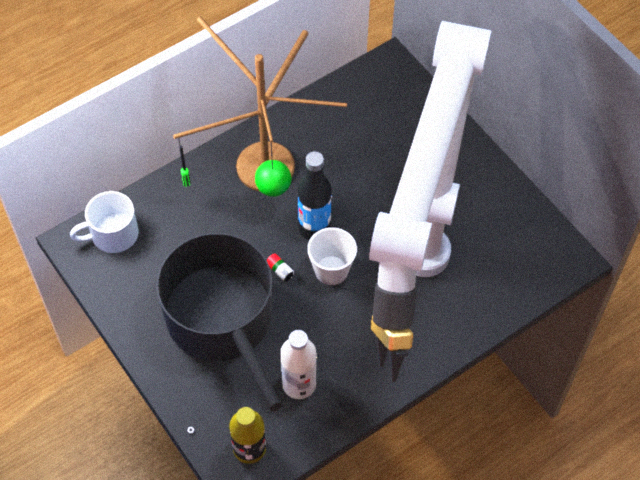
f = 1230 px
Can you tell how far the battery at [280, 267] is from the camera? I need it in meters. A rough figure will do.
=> 2.2
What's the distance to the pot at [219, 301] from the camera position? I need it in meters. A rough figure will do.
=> 2.2
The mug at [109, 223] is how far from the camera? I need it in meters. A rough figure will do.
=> 2.3
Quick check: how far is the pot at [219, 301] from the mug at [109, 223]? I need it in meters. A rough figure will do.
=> 0.3
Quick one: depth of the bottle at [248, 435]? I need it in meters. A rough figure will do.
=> 2.0
